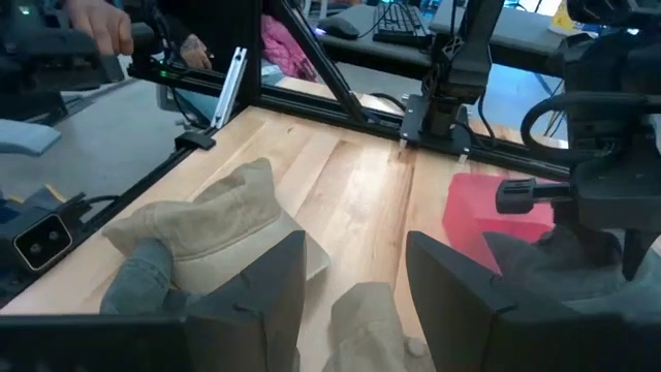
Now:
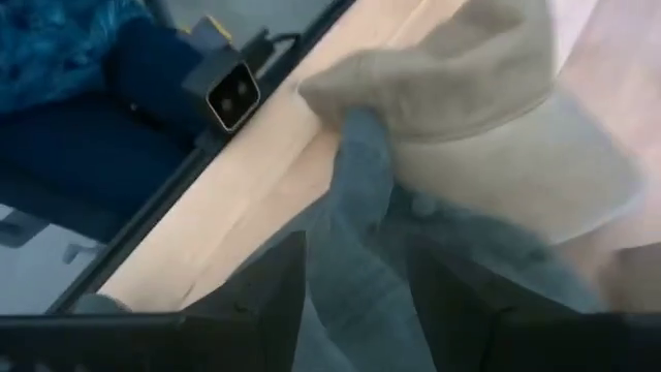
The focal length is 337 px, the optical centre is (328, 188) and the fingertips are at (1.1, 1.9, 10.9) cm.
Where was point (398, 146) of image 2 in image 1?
[177, 263]
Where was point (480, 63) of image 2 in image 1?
[220, 205]
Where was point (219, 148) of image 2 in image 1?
[25, 286]
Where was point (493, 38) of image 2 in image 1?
[229, 191]
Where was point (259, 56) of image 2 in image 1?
[75, 212]
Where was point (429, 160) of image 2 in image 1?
[196, 269]
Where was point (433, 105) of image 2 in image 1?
[195, 233]
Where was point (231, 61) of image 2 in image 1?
[44, 215]
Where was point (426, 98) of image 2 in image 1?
[189, 229]
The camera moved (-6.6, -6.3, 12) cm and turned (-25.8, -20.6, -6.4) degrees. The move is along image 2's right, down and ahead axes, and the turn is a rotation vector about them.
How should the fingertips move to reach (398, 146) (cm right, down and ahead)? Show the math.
In image 1: (177, 263)
Lens distortion: small
Corrected for the turn = (177, 263) rotated by (25.8, 20.6, 6.4) degrees = (309, 98)
Parallax in x = 309 − 398 = -89 px
Pixels from centre = 309 − 328 = -19 px
Depth = (focal length × move right − pixels from centre × move ahead) / parallax = (337 × (-6.6) − (-19) × 12) / (-89) = (-2224.2 − (-228)) / (-89) = -1996.2 / (-89) = 22.4 cm
Right of the camera = (x − centre x) × depth / focal length = (398 − 328) × 22.4 / 337 = 4.7 cm
Down from the camera = (y − centre y) × depth / focal length = (146 − 188) × 22.4 / 337 = -2.8 cm
From the fingertips = (right, down, depth) − fingertips = (4.7, -2.8, 22.4) − (1.1, 1.9, 10.9) = (3.6, -4.7, 11.5) cm
Between the fingers? no
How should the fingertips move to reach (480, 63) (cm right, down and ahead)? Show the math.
In image 1: (220, 205)
Lens distortion: small
Corrected for the turn = (220, 205) rotated by (25.8, 20.6, 6.4) degrees = (350, 41)
Parallax in x = 350 − 480 = -130 px
Pixels from centre = 350 − 328 = 22 px
Depth = (focal length × move right − pixels from centre × move ahead) / parallax = (337 × (-6.6) − 22 × 12) / (-130) = (-2224.2 − 264) / (-130) = -2488.2 / (-130) = 19.1 cm
Right of the camera = (x − centre x) × depth / focal length = (480 − 328) × 19.1 / 337 = 8.6 cm
Down from the camera = (y − centre y) × depth / focal length = (63 − 188) × 19.1 / 337 = -7.1 cm
From the fingertips = (right, down, depth) − fingertips = (8.6, -7.1, 19.1) − (1.1, 1.9, 10.9) = (7.5, -9.0, 8.2) cm
Between the fingers? no
